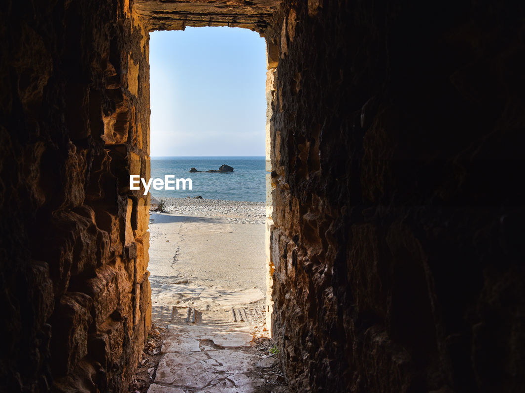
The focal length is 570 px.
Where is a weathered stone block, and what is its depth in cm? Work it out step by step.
Location: (70, 331)
Edge pixels: (61, 375), (78, 292)
Size in pixels = sqrt((78 - 61)^2 + (375 - 292)^2) = 85 px
Real size ≈ 35.0 cm
Depth = focal length * real size / size in pixels = 570 * 35.0 / 85 = 234.7 cm
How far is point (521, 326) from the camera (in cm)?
217.6
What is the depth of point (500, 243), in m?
2.185
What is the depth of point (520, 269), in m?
2.178
